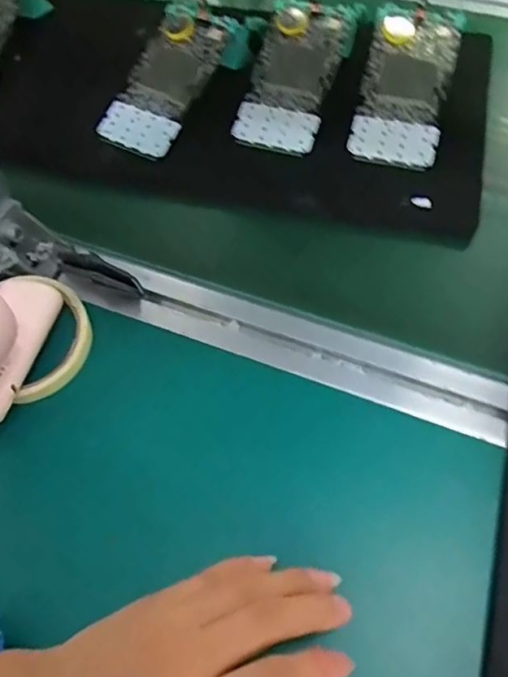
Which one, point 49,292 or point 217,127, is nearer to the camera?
point 49,292

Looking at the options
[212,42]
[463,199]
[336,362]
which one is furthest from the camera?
[212,42]

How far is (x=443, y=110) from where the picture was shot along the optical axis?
1.482 feet

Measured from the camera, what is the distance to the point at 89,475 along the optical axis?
0.355 meters

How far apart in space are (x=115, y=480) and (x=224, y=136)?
11.28 inches

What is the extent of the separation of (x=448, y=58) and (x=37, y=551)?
0.474m

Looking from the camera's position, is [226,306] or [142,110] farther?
[142,110]

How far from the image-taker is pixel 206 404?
1.236 feet

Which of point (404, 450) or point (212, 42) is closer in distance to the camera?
point (404, 450)

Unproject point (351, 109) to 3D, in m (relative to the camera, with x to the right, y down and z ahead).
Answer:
(0.079, -0.186, 0.455)

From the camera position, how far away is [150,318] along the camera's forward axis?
0.383 metres

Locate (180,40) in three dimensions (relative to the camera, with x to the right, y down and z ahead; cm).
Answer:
(-6.2, -25.3, 47.6)

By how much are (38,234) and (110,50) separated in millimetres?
305

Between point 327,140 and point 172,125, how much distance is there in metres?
0.126

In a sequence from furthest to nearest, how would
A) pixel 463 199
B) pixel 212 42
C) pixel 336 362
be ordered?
1. pixel 212 42
2. pixel 463 199
3. pixel 336 362

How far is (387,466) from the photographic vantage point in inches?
14.86

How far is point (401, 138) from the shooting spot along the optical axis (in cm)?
44.6

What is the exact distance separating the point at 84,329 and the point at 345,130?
262 millimetres

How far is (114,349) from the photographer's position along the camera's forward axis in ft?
1.202

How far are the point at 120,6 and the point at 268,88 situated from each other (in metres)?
0.224

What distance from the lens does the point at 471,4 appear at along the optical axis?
578 millimetres

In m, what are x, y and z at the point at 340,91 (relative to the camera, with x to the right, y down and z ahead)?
(0.071, -0.202, 0.459)

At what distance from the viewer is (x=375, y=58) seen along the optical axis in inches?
18.17
